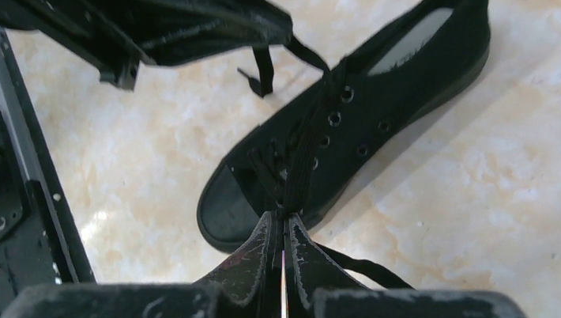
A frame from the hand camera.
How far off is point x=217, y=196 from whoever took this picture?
0.254 m.
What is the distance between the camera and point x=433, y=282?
The camera is 0.219 m from point x=433, y=282.
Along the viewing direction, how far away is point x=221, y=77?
Roughly 0.343 m from the viewpoint.
